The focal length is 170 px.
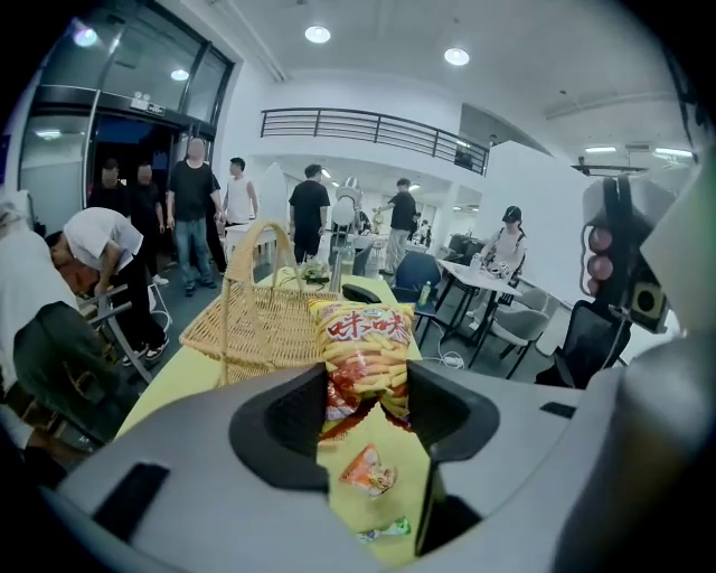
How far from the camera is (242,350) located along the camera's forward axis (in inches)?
6.20

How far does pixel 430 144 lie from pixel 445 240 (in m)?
2.625

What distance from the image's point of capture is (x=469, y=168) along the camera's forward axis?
12.080 ft

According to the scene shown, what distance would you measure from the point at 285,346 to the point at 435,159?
5.189 m

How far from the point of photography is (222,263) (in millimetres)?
2186

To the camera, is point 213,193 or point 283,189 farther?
point 283,189

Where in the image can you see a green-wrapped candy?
[389,529]

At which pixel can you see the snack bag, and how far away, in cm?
[361, 351], 9.9 cm

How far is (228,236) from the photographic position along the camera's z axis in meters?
1.773

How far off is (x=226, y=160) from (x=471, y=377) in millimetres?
4601

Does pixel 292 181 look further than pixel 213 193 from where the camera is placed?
Yes

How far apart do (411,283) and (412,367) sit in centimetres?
155.1

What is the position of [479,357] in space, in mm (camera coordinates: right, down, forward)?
(1300, 817, 1520)

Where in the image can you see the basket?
(269, 326)

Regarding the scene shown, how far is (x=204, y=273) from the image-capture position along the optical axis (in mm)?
1763

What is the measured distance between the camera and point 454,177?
3.794 meters

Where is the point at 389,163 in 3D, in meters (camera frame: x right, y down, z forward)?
(0.755, -2.943, 3.664)

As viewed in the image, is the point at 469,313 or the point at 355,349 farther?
the point at 469,313

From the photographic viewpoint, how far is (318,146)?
3391mm

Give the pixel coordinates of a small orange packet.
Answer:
(368, 471)

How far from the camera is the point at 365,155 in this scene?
3549 mm
